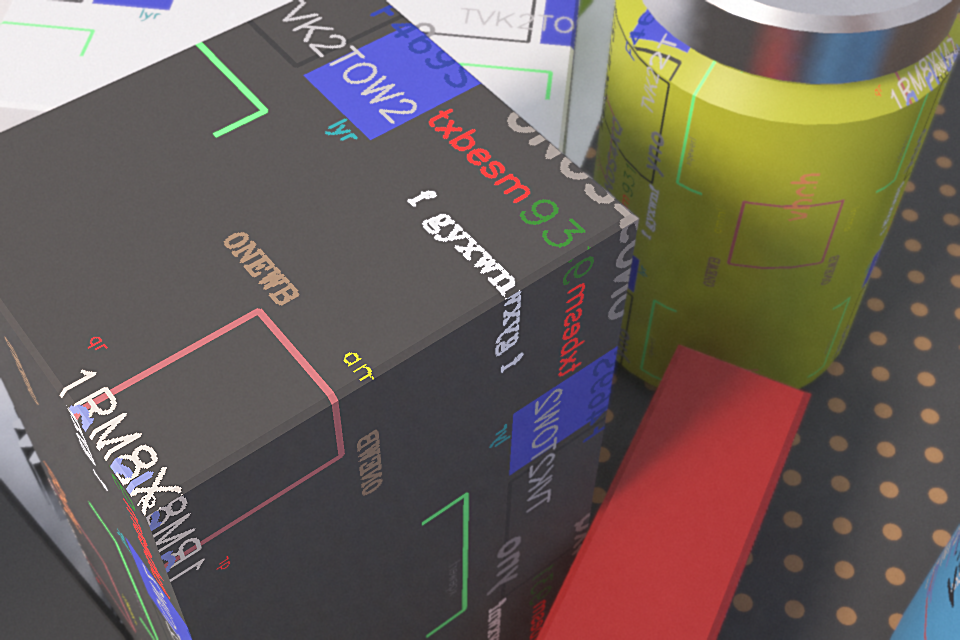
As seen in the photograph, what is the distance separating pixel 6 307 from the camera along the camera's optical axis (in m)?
0.157

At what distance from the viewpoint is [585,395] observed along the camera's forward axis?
195 mm

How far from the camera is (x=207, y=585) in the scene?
159 millimetres

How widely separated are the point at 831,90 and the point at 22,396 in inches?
5.64

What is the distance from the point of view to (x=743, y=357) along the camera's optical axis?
0.914 feet

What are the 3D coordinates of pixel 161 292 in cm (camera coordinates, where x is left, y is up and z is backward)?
(3.9, 0.3, -15.9)

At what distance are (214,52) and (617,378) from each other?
0.146m

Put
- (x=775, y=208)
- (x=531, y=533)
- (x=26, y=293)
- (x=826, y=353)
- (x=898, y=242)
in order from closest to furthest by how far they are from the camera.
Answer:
(x=26, y=293) → (x=531, y=533) → (x=775, y=208) → (x=826, y=353) → (x=898, y=242)

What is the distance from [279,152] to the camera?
0.572ft

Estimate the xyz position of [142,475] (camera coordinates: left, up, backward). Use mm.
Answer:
(37, -17, -143)

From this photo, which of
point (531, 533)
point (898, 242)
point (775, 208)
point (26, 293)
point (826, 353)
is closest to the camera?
point (26, 293)

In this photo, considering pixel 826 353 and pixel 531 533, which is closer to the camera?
pixel 531 533

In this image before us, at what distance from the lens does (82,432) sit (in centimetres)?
15.0

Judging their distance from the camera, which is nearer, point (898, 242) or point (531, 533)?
point (531, 533)

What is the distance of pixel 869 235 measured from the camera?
25.8 centimetres

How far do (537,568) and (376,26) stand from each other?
10.0 centimetres

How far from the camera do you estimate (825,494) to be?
285mm

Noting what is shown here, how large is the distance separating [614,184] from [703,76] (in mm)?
42

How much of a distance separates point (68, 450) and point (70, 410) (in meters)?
0.028

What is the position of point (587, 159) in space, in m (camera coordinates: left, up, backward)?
(-0.029, 0.044, -0.349)

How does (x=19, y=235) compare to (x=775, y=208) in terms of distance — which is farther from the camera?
(x=775, y=208)

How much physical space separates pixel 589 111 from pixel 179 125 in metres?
0.199

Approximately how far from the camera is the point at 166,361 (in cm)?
15.2
